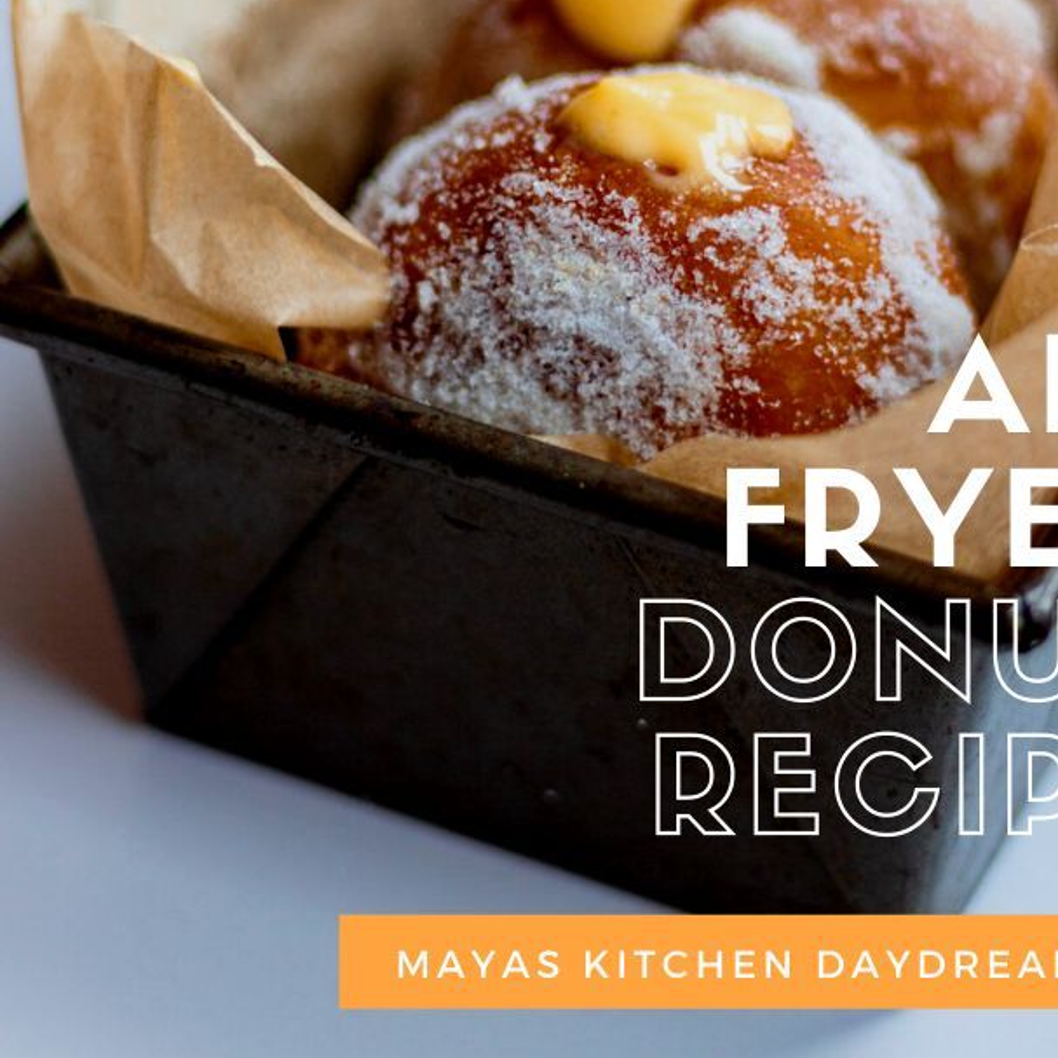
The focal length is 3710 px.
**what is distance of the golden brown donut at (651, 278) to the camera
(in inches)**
Approximately 18.5 inches.

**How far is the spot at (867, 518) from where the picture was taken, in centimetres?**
Approximately 44.1 centimetres.

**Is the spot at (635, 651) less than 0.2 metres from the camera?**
No.

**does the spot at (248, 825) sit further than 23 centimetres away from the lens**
Yes.

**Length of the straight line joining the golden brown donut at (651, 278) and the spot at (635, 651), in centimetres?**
Approximately 4.7 centimetres.

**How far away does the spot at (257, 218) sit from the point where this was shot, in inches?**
Approximately 19.0 inches.

